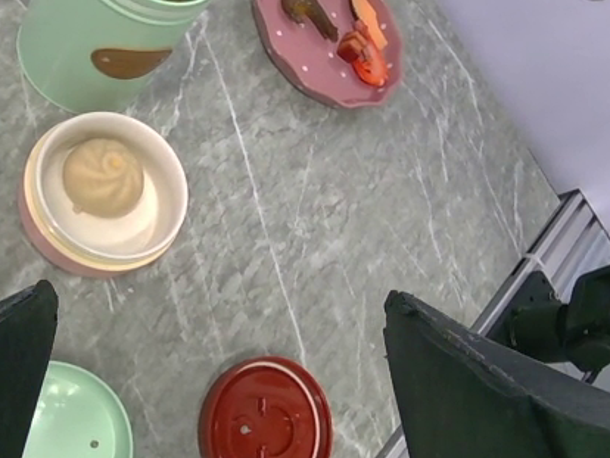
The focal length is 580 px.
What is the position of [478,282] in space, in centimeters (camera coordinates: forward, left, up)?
(68.5, -19.6, -6.1)

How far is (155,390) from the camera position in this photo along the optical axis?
423mm

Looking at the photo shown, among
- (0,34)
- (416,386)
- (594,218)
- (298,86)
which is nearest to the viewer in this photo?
(416,386)

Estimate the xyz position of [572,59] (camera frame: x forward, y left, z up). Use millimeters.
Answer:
(784, -343, 219)

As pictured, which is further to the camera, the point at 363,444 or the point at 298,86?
the point at 298,86

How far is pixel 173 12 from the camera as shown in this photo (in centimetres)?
34.1

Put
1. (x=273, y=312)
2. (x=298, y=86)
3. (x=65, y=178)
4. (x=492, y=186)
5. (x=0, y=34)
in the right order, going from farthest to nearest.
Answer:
(x=492, y=186), (x=298, y=86), (x=273, y=312), (x=0, y=34), (x=65, y=178)

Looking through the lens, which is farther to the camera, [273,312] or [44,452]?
[273,312]

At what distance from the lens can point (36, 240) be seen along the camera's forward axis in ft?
1.263

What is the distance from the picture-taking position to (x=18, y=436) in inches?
4.69

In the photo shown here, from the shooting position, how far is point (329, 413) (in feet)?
1.628

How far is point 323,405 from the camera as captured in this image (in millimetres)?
497

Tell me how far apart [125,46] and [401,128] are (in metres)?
0.386

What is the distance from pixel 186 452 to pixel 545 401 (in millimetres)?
393

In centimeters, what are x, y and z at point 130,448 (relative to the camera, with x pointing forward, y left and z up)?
(35.4, 11.1, -14.0)

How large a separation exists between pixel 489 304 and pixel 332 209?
0.238m

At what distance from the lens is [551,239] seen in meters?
0.798

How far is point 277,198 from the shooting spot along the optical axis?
21.37 inches

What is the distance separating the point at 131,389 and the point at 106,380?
20mm

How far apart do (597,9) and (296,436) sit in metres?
0.623

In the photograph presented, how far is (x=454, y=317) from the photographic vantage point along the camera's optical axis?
64.5cm

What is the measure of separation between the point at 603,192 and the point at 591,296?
317 mm

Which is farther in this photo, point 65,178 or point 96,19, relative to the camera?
point 65,178
